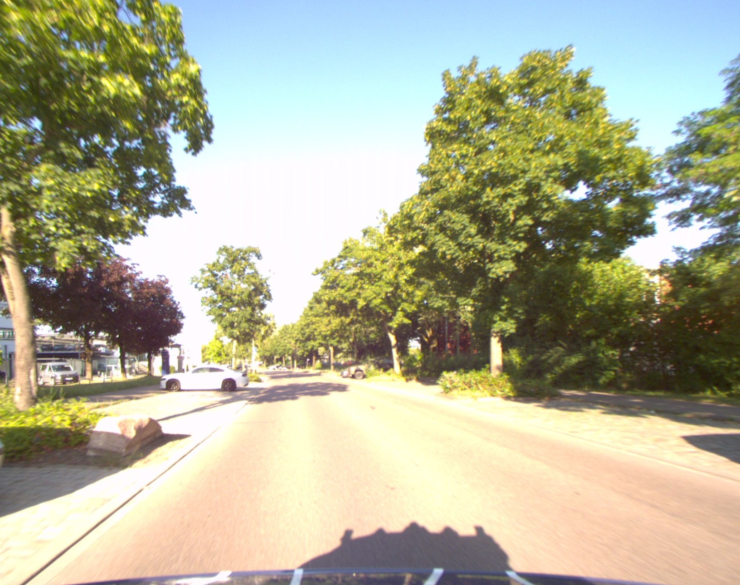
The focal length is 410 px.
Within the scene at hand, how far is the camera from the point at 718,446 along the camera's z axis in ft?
28.1

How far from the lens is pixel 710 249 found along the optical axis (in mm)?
21577

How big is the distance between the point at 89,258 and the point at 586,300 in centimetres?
2032

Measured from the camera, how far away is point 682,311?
54.7ft

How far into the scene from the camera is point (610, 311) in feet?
66.2

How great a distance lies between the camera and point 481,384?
55.3 ft

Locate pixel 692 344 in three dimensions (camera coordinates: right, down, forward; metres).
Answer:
(11.10, 2.02, 16.68)

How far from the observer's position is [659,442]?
8.96 m

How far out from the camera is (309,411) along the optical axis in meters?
13.4

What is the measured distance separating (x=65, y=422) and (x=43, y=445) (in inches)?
32.1

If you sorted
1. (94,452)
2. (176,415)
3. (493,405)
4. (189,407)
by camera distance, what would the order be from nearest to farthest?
1. (94,452)
2. (176,415)
3. (189,407)
4. (493,405)

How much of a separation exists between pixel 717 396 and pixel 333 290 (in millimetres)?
22409

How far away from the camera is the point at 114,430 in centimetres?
583

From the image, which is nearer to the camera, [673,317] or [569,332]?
[673,317]

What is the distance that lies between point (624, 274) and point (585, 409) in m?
10.5

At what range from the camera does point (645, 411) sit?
524 inches

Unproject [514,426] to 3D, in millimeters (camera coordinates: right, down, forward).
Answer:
(3619, 3491, 11036)

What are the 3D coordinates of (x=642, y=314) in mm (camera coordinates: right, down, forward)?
(11564, 1138, 20478)

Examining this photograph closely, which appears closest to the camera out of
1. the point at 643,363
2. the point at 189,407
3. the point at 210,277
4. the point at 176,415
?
the point at 176,415

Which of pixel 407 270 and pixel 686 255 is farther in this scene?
pixel 686 255

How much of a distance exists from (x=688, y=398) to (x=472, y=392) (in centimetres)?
740

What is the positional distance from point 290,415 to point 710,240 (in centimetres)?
2219

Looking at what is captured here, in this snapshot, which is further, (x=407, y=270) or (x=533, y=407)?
(x=407, y=270)
